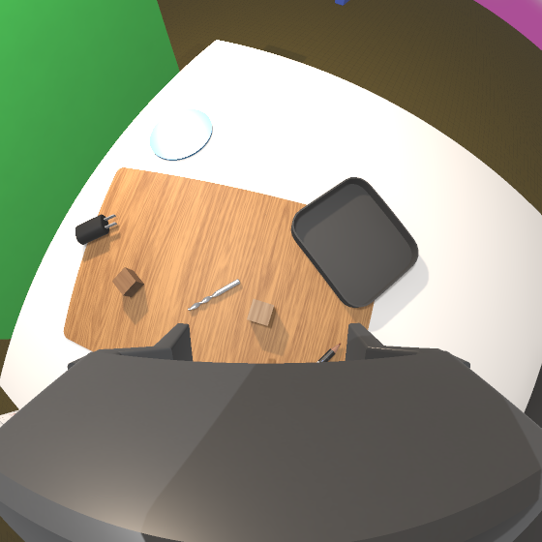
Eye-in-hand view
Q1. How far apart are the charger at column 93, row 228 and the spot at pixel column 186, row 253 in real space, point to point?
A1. Around 14.3 cm, point to point.

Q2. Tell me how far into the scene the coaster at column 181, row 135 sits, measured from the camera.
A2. Maybe 38.4 cm.

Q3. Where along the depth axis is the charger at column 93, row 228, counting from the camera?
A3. I'd estimate 33.3 cm.

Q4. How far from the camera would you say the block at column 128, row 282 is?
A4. 32.0 cm from the camera.

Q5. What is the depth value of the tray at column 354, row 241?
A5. Somewhere near 35.4 cm.

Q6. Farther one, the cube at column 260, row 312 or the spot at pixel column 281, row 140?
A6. That's the spot at pixel column 281, row 140.

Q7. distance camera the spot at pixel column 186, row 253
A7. The depth is 35.3 cm.

